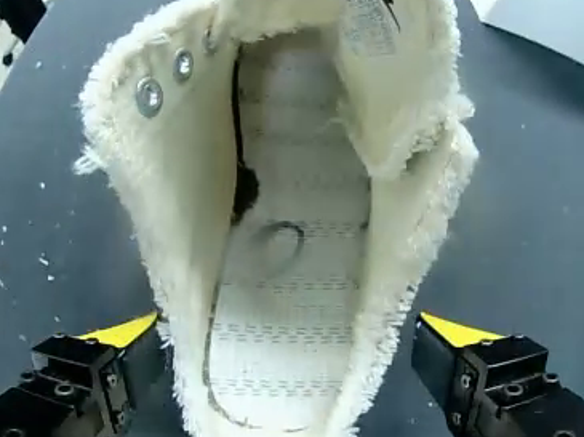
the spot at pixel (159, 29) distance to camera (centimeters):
7.5
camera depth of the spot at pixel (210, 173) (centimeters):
12.6
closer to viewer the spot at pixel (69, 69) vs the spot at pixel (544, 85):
spot at pixel (69, 69)
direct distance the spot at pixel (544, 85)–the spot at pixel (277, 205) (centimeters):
26.6
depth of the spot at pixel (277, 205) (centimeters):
15.7
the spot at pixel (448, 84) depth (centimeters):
6.8
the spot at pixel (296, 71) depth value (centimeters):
18.3
